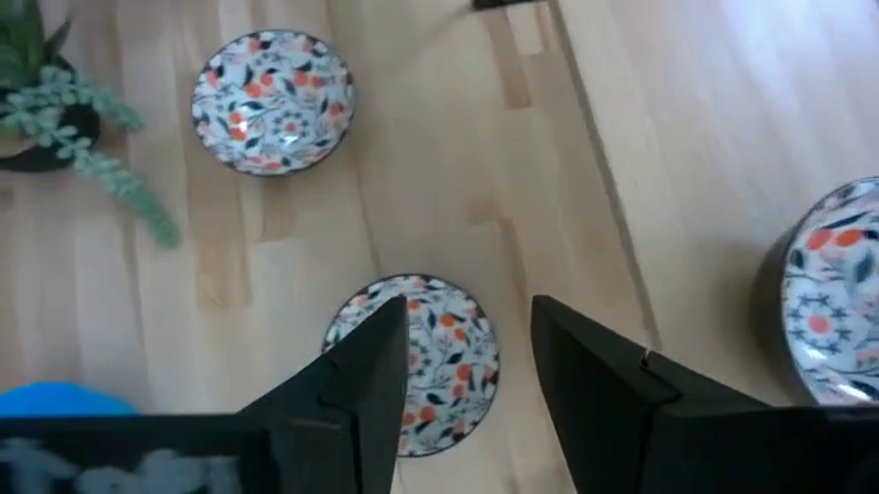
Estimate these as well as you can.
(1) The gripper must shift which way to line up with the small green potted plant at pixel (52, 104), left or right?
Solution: Left.
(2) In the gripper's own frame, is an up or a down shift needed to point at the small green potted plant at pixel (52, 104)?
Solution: Move the gripper up.
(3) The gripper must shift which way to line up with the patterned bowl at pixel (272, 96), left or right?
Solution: Left.
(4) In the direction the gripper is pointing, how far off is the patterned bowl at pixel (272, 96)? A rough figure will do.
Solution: 30 centimetres.
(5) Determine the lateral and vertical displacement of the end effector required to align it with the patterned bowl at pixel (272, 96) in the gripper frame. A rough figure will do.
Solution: The gripper should go 15 centimetres left and 4 centimetres up.
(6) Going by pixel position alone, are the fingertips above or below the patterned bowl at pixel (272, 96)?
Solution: In the image, the fingertips are below the patterned bowl at pixel (272, 96).
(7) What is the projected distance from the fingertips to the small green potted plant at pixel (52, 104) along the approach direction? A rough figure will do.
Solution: It's 23 centimetres.
